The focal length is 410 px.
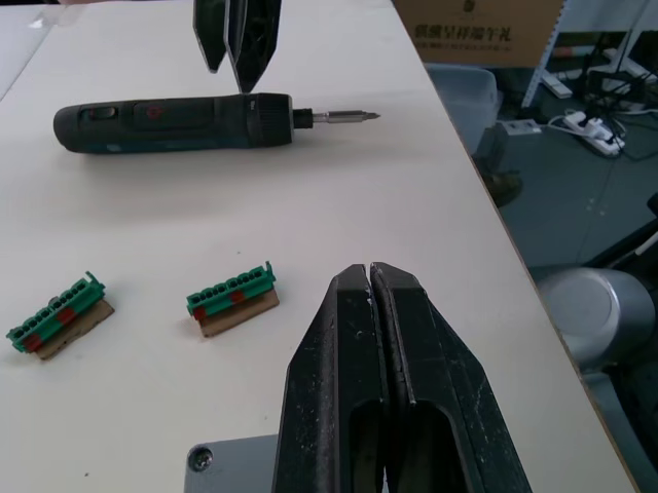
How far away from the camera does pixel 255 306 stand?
0.227 meters

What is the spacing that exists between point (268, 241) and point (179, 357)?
0.288 feet

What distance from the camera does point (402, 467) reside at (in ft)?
0.205

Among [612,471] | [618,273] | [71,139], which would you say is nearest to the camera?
[612,471]

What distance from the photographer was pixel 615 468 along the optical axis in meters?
0.177

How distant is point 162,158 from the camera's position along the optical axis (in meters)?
0.315

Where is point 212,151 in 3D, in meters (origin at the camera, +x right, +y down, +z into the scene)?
(-0.094, -0.074, 0.321)

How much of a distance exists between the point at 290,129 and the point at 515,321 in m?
0.204

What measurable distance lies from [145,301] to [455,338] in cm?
20.9

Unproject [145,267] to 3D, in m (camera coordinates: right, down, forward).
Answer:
(-0.114, 0.014, 0.248)

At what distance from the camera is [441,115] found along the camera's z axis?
355 millimetres

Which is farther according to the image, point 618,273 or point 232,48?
point 618,273

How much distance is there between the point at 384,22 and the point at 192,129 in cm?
30.5

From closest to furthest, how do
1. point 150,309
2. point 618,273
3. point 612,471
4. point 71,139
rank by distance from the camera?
point 612,471 → point 150,309 → point 71,139 → point 618,273

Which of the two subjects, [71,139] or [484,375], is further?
[71,139]

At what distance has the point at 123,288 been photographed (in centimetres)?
23.8

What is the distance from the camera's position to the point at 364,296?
0.077 meters

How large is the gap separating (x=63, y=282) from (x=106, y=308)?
0.039 metres

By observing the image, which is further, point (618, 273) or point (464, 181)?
point (618, 273)

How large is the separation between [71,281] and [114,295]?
31 millimetres

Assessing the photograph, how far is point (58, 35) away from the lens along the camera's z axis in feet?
1.534

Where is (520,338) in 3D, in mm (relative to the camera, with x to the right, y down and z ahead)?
(103, 51, 218)

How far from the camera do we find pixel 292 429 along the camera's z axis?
0.058 metres
